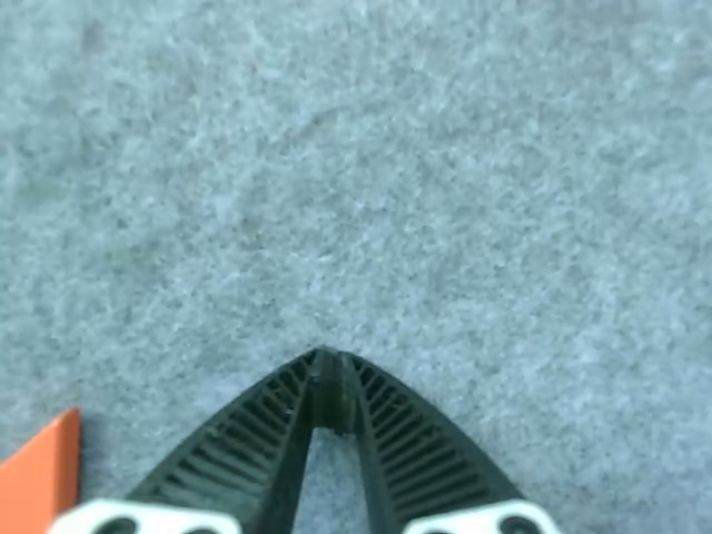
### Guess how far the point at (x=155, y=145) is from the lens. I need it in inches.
4.7 inches.

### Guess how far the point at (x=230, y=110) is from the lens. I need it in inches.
4.6 inches.

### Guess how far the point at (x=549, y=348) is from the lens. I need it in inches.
4.7 inches.

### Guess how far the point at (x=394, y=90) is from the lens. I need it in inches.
4.6 inches.

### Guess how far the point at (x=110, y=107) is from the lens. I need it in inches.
4.7 inches.

